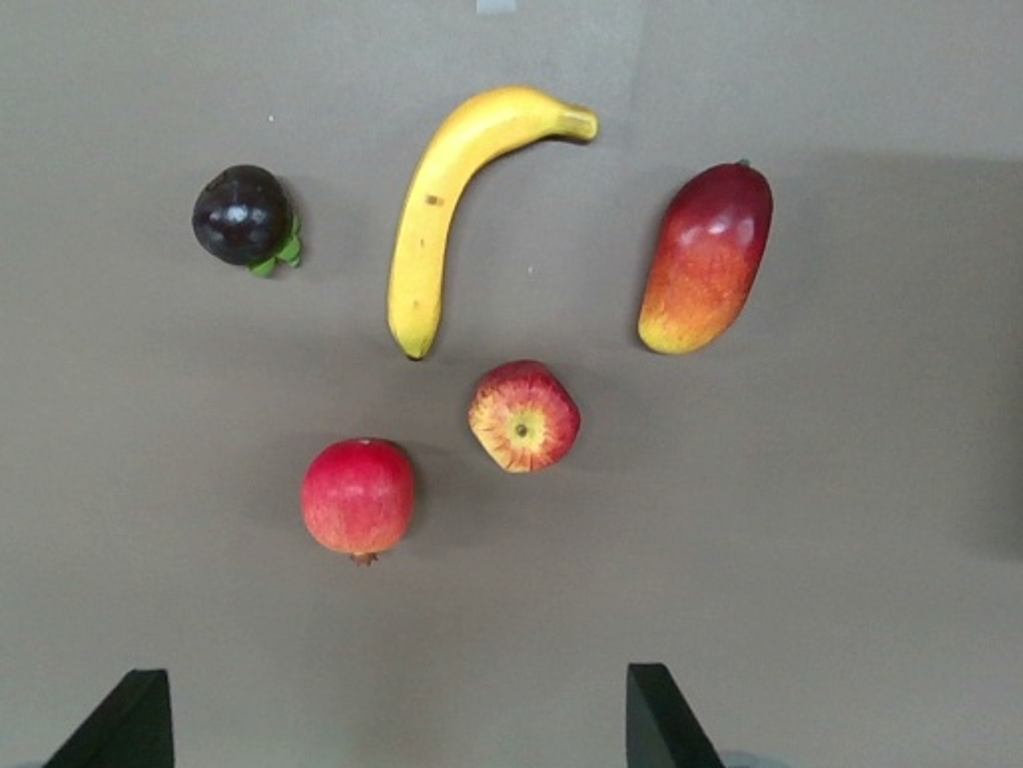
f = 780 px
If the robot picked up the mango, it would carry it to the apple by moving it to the left in the frame.
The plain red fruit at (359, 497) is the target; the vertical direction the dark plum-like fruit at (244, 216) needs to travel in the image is down.
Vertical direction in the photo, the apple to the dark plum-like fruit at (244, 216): up.
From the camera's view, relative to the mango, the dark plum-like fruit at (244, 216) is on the left.
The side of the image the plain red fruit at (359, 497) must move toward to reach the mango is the right.
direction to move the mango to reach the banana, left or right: left
